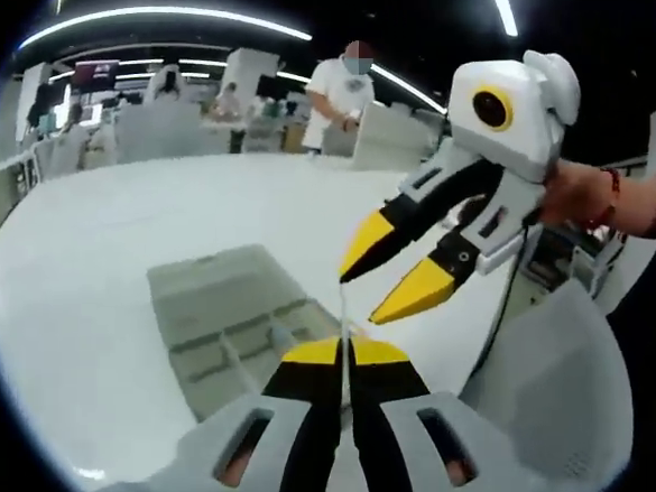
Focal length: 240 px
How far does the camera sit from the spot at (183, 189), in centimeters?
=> Looks like 56 cm.
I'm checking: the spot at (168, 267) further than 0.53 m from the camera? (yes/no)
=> no
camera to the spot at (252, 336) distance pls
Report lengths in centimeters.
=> The depth is 22 cm.
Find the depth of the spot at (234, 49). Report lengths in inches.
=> The depth is 124 in.
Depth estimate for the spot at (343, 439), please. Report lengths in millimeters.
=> 158 mm from the camera.
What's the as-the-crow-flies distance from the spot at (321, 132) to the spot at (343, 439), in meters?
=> Best guess: 1.56 m.
